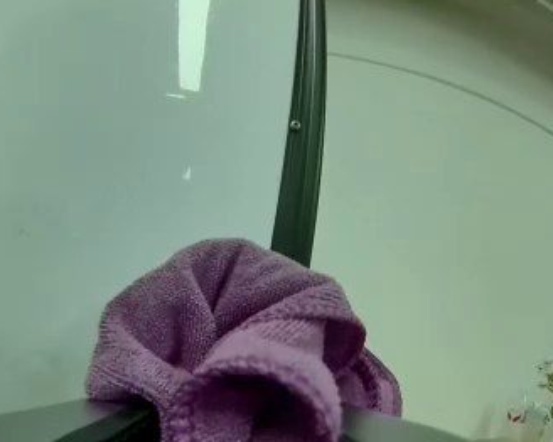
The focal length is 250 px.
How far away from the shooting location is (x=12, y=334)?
0.095 metres

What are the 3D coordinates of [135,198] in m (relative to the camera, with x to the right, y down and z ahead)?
(-0.078, -0.015, 0.130)

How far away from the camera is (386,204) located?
906mm

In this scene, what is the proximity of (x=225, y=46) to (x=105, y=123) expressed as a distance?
0.312ft

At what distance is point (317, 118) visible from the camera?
5.84 inches

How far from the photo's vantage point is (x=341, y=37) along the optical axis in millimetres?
1101

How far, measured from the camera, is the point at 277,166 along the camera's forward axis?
13.9cm

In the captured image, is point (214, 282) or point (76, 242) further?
point (76, 242)

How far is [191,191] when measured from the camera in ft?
0.438

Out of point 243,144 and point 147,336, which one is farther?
point 243,144

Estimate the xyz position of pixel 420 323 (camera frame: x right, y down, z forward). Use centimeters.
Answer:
(50.3, 32.6, 80.4)

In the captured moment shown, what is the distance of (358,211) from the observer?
2.934 feet

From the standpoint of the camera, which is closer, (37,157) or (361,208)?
(37,157)

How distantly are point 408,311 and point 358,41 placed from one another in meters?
1.157

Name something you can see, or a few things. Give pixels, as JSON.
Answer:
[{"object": "purple cloth", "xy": [231, 358]}]

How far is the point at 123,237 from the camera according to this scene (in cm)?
12.9

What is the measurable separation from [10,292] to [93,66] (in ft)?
0.556

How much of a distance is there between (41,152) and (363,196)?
908 millimetres
